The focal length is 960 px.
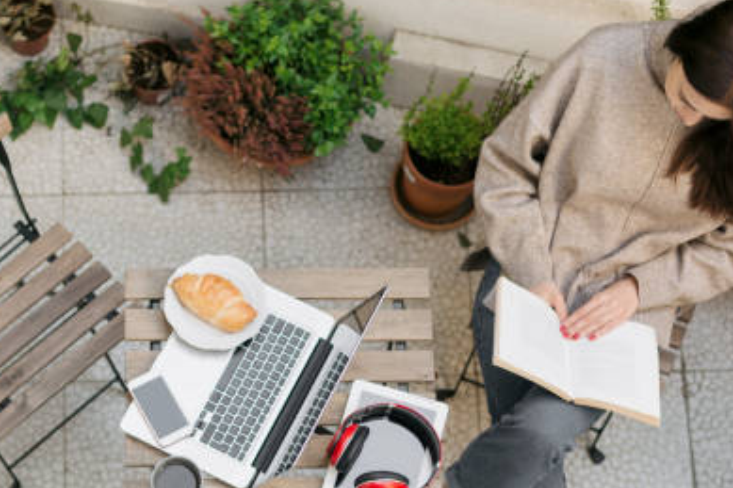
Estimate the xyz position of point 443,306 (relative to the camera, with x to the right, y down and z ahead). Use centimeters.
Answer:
(24, 19, 299)

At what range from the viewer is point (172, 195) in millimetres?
3045

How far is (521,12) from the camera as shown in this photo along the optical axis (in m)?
2.99

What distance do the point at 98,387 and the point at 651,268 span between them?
1.59 metres

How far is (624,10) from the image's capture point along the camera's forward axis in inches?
119

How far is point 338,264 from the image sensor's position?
302 centimetres

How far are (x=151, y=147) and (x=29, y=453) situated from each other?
1.05 meters

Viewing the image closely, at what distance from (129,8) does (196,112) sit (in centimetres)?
52

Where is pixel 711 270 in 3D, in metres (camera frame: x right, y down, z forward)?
(0.79, 0.06, 2.25)

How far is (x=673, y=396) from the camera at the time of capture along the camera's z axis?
2934 mm

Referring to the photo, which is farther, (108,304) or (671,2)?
(671,2)

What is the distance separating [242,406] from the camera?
81.1 inches

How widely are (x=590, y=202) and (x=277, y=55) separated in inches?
41.7

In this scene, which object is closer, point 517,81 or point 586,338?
point 586,338

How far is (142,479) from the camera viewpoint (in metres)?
2.09

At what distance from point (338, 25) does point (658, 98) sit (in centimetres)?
116

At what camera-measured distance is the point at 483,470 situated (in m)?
2.18

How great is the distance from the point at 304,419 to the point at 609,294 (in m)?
0.75

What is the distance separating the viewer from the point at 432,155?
9.25 feet

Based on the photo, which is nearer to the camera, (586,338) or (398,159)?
(586,338)

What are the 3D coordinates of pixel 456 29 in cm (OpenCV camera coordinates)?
(28, -67, 304)
